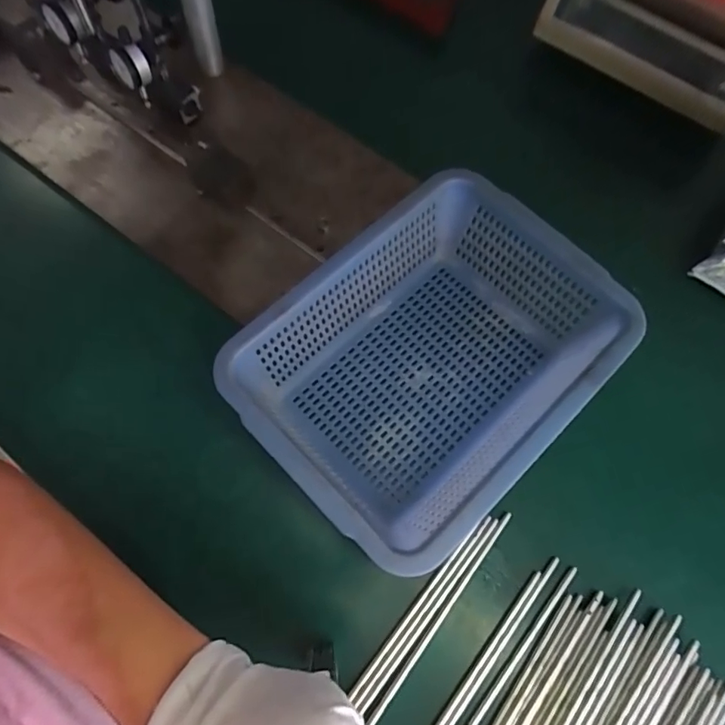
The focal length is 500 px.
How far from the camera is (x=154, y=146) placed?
52.4 centimetres

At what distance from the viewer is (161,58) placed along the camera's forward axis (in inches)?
17.88

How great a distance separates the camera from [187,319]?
0.494 metres

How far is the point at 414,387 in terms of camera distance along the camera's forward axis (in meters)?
0.486

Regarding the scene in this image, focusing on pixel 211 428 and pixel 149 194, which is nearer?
pixel 211 428

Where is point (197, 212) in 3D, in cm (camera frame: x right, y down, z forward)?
(-17.1, -15.5, 52.0)

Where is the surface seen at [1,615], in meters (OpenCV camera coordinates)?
(-0.168, 0.118, 0.234)

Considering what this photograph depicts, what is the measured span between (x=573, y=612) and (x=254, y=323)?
357 mm

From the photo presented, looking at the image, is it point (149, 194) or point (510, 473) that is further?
point (149, 194)

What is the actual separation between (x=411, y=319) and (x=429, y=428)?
114 millimetres

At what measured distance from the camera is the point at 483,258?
50.3 centimetres

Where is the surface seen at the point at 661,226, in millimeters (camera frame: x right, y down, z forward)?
(394, -179, 660)

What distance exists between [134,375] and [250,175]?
23.3 centimetres

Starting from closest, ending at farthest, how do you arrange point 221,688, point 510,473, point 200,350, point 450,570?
point 221,688, point 510,473, point 450,570, point 200,350

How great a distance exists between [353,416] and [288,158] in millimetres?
279

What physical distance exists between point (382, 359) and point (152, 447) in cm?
22.8

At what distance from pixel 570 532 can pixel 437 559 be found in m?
0.172

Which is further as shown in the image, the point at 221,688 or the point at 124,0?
the point at 124,0

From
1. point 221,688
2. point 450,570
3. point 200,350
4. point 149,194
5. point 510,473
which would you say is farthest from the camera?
point 149,194

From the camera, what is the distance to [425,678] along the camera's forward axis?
16.05 inches

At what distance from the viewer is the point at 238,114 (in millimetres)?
542

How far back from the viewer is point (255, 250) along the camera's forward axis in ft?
1.655

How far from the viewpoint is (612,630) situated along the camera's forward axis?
0.411 metres
